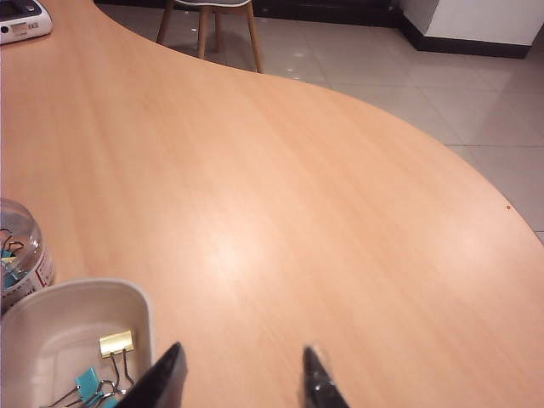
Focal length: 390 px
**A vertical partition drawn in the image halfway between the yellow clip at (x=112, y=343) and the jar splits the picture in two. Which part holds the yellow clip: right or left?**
right

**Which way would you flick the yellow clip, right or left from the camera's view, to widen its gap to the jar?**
right

